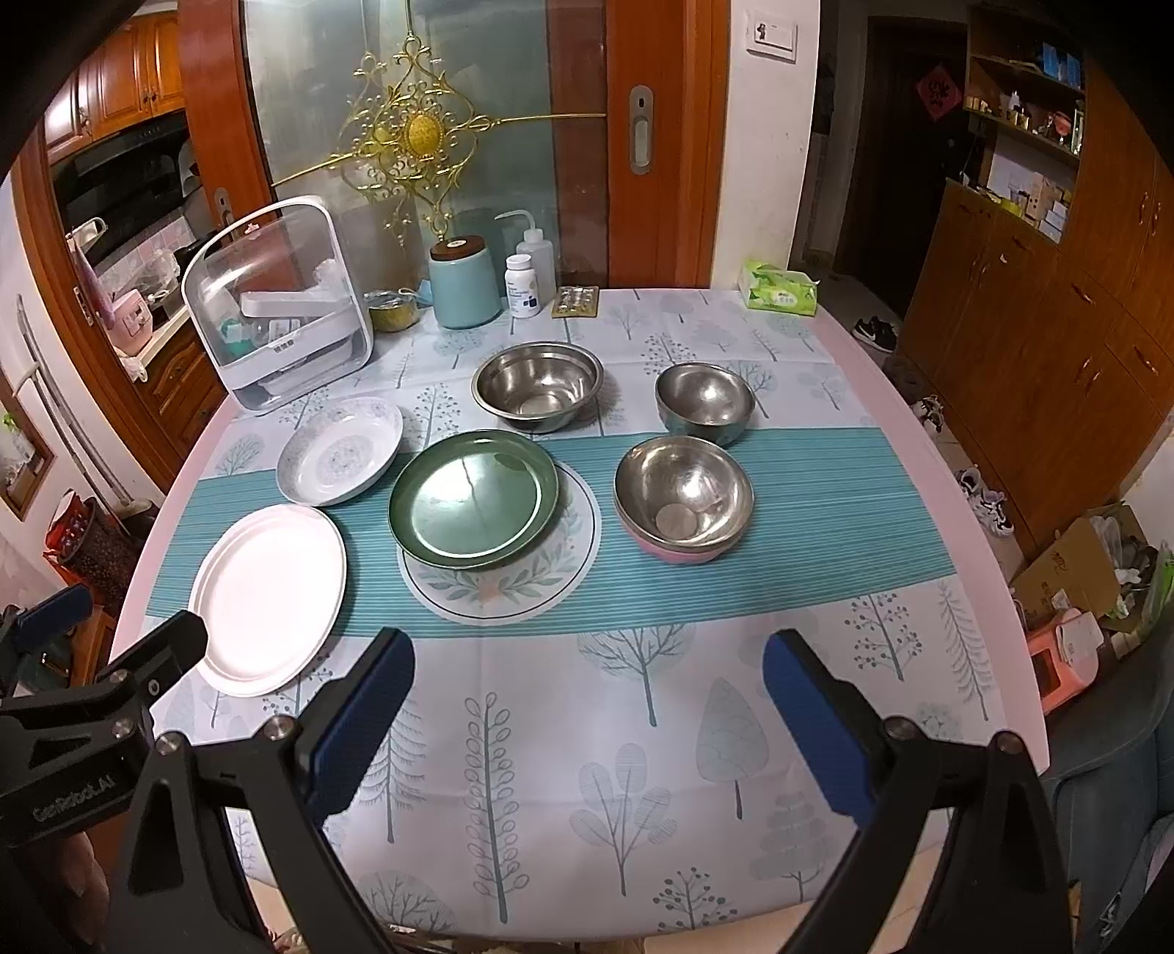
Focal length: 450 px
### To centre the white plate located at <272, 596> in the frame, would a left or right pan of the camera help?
left

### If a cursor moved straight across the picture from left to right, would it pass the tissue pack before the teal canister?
no

